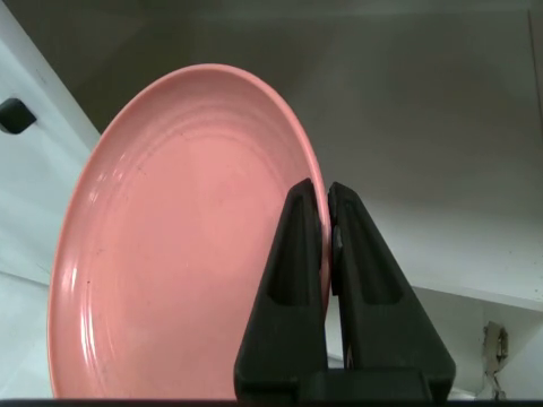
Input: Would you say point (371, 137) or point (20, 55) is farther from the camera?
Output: point (371, 137)
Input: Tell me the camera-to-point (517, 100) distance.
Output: roughly 39.4 centimetres
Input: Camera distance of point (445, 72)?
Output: roughly 45.3 centimetres
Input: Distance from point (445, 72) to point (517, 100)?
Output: roughly 9.6 centimetres
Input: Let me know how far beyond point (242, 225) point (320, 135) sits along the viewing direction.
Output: roughly 30.0 centimetres
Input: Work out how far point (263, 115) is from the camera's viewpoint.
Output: roughly 13.8 centimetres
